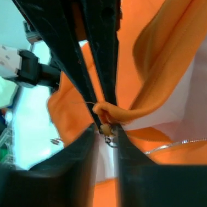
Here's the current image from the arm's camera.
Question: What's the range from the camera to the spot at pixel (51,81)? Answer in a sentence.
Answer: As far as I can tell, the spot at pixel (51,81) is 610 mm from the camera.

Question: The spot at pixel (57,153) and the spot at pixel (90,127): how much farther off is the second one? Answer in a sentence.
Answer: Behind the spot at pixel (57,153), at a greater camera distance, sits the spot at pixel (90,127), by 40 mm.

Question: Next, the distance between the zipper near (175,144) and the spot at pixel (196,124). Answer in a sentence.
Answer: The 3D distance between the zipper near (175,144) and the spot at pixel (196,124) comes to 41 mm.

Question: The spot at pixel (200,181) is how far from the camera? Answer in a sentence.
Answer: The spot at pixel (200,181) sits 31 mm from the camera.

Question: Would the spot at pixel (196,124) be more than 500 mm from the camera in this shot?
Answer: no

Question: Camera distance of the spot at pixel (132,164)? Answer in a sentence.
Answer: The distance between the lens and the spot at pixel (132,164) is 78 mm.

